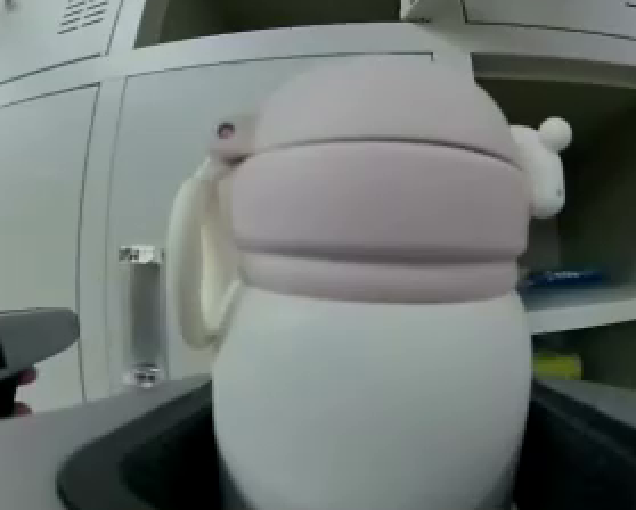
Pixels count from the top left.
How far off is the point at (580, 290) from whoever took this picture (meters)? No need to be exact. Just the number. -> 0.37
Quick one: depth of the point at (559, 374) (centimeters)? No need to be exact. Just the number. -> 47
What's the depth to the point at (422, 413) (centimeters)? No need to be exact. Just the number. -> 7
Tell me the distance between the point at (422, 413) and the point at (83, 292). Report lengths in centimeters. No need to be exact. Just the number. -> 29
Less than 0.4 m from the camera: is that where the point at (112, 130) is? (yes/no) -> yes
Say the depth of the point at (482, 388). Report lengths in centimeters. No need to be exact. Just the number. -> 7
